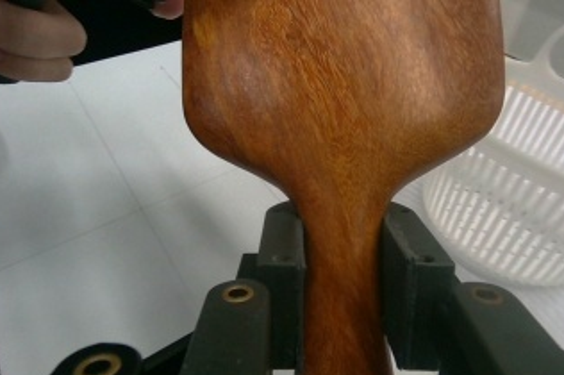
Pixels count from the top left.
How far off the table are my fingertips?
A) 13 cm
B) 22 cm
A

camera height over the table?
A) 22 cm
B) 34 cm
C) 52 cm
A

